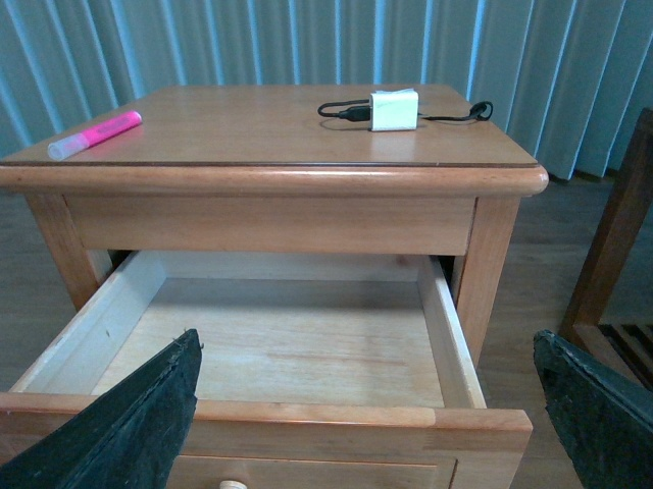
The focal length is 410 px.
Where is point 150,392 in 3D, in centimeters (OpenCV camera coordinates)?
(-3.3, 2.7, 7.5)

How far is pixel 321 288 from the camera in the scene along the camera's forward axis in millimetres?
511

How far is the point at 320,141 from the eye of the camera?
15.70 inches

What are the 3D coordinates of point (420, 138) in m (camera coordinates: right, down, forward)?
(0.093, -0.112, 0.405)

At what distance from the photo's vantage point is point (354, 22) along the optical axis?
126.7 cm

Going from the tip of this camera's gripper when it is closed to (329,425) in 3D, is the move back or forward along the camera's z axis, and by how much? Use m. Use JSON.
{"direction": "forward", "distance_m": 0.135}

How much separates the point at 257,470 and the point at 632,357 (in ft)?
2.588

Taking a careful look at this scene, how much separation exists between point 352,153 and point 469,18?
1.192 m

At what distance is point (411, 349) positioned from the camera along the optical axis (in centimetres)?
42.2

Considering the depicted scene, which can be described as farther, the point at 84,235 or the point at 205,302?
the point at 205,302

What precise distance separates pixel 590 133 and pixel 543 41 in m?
0.409

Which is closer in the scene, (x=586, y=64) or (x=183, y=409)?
(x=183, y=409)

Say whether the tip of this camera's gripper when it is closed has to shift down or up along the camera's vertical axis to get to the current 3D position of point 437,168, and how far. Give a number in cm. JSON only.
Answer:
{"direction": "up", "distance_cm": 9.0}

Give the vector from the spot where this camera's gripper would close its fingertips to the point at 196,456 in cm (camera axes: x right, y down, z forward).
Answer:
(-9.2, 11.1, 15.9)

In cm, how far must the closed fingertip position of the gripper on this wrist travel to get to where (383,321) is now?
36.8

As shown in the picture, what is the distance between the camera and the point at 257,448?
251mm

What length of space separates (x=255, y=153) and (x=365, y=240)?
0.129 meters

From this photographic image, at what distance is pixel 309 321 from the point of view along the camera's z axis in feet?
1.517

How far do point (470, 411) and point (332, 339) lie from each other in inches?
8.51

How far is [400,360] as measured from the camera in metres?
0.410

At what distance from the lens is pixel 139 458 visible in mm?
73

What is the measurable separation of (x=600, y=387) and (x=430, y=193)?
0.278 metres

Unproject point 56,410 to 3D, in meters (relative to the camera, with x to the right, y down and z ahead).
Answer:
(-0.165, 0.098, 0.245)

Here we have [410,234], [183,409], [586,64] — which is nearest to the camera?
[183,409]

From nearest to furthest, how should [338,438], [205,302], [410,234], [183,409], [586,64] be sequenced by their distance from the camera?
1. [183,409]
2. [338,438]
3. [410,234]
4. [205,302]
5. [586,64]

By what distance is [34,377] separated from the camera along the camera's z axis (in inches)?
12.24

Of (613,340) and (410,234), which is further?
(613,340)
